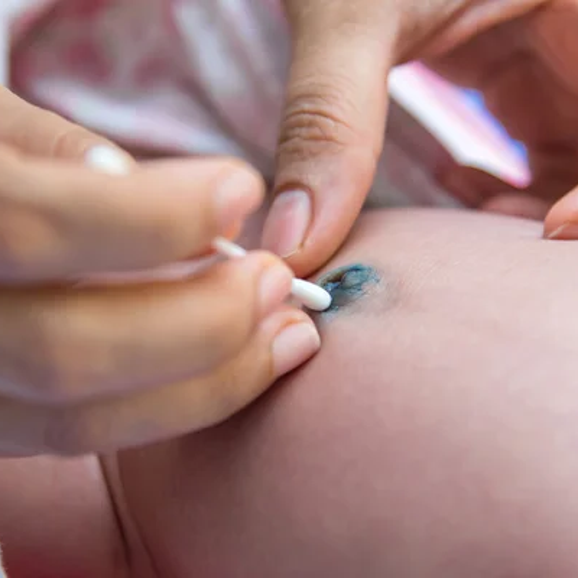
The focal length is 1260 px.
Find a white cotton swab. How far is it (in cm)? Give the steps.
Position in the image: (218, 244)
Edge pixels: (88, 152), (325, 308)
Span in the image = sqrt((325 - 88)^2 + (308 - 152)^2) = 284 px
True span ≈ 5.4 cm
Depth = focal length * true span / span in the image = 1260 * 5.4 / 284 = 24.0 cm
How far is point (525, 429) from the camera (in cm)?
24.8
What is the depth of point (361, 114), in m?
0.330
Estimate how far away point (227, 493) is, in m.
0.279
